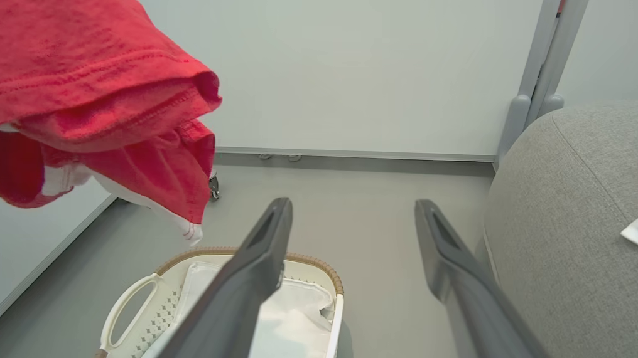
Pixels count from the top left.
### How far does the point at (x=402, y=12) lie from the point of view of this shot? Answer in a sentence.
Relative to the camera, the point at (x=402, y=12) sits at a depth of 58.6 centimeters.

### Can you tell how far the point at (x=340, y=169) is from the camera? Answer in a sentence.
Seen from the camera, the point at (x=340, y=169) lies at a depth of 88.3 centimeters.

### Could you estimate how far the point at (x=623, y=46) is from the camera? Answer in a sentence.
The image puts the point at (x=623, y=46) at a depth of 52.9 centimeters.

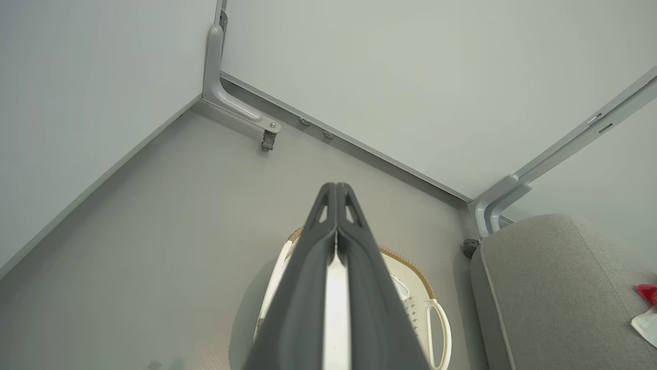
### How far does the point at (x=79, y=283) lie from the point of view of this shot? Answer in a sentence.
Relative to the camera, the point at (x=79, y=283) sits at a depth of 36.5 centimeters.

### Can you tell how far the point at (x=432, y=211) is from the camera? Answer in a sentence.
Seen from the camera, the point at (x=432, y=211) lies at a depth of 86.7 centimeters.

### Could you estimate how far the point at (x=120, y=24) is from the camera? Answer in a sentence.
The image puts the point at (x=120, y=24) at a depth of 29.8 centimeters.

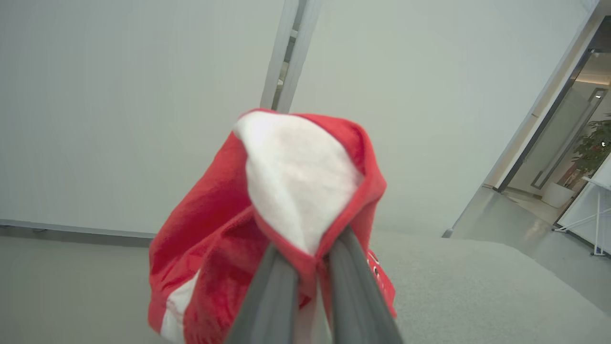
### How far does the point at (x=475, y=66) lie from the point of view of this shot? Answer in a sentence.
Relative to the camera, the point at (x=475, y=66) sits at a depth of 78.7 centimeters.

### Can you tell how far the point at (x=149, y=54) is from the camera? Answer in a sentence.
Seen from the camera, the point at (x=149, y=54) lies at a depth of 53.4 centimeters.

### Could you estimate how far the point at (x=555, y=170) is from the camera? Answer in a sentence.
The image puts the point at (x=555, y=170) at a depth of 359.9 centimeters.

